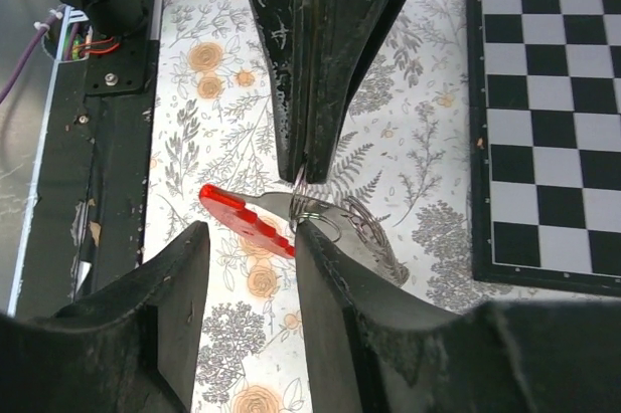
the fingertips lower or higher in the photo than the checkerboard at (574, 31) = Lower.
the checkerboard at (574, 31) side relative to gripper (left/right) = Right.
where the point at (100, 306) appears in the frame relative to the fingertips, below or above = Below.
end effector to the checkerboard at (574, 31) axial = 28.6 cm.
